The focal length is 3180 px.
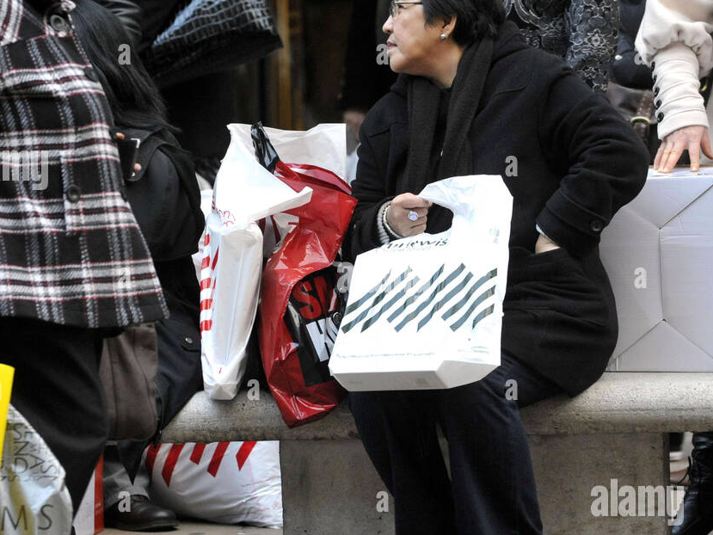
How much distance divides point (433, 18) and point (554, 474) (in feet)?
4.39

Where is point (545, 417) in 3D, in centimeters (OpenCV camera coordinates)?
(52, 41, 866)

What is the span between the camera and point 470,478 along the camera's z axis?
8170 mm

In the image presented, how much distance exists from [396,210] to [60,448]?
1.97 metres

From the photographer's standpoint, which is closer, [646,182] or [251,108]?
[646,182]

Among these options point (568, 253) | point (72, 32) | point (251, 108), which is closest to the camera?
point (72, 32)

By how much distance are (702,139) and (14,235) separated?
11.2ft

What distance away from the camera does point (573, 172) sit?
334 inches

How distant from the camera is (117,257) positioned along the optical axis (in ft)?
22.7

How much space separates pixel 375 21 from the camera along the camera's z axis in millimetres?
13409

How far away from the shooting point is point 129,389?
8.60 m

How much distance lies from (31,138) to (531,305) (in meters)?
2.09

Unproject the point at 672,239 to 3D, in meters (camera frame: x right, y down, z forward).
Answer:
(0.91, -0.08, 9.14)

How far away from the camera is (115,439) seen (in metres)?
8.66

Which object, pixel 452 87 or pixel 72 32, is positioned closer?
pixel 72 32

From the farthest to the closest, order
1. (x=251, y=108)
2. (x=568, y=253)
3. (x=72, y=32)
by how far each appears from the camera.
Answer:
(x=251, y=108) > (x=568, y=253) > (x=72, y=32)

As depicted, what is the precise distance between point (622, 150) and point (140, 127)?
1.32 metres

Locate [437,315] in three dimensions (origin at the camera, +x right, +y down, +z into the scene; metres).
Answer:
(0.20, 0.12, 7.84)

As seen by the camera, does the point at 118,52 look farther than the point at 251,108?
No

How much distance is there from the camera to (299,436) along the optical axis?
8.98 meters

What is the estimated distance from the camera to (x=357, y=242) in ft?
29.1

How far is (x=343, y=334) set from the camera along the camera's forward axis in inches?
320

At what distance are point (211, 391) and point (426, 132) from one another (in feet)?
3.16
